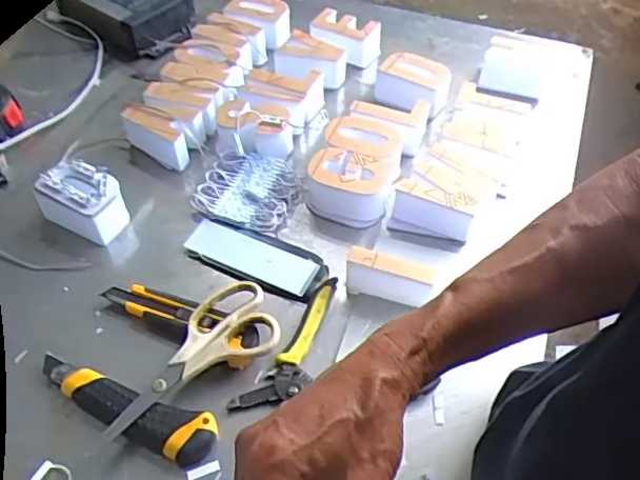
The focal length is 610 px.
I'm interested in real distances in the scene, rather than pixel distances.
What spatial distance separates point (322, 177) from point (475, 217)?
0.519ft

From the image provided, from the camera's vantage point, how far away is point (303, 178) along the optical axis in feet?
2.208

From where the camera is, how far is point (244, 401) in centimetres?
51.1

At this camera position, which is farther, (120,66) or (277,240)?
(120,66)

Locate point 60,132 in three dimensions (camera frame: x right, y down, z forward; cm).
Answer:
(-31.3, -13.0, 73.5)

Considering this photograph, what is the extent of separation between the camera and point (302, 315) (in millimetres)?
575

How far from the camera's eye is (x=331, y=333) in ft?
1.812

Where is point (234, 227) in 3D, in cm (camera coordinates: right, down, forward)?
(-8.8, -1.2, 62.6)

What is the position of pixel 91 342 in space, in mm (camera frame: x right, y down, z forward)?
(-204, 91, 543)

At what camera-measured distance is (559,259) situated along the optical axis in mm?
353

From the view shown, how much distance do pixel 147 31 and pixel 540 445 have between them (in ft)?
2.366

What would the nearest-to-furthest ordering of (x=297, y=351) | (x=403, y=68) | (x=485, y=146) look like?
1. (x=297, y=351)
2. (x=485, y=146)
3. (x=403, y=68)

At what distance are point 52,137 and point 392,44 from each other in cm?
46.5

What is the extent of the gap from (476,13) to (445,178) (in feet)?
7.143

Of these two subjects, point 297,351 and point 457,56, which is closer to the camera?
point 297,351

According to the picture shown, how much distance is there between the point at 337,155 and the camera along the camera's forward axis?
646mm

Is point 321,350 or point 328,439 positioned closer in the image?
point 328,439

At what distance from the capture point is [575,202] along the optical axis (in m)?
0.373

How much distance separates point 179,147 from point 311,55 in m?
0.220

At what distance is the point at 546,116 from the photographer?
754mm

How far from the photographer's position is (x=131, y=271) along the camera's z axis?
60.4 centimetres

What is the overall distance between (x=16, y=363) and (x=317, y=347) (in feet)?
0.869

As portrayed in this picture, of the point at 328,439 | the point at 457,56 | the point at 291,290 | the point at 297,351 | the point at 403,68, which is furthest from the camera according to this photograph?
the point at 457,56
